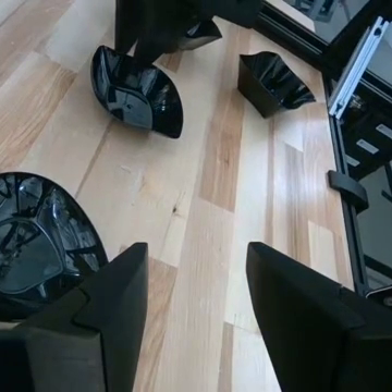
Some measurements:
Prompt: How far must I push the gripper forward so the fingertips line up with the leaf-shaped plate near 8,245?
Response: roughly 76 millimetres

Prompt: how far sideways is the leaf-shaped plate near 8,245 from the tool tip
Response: left 98 millimetres

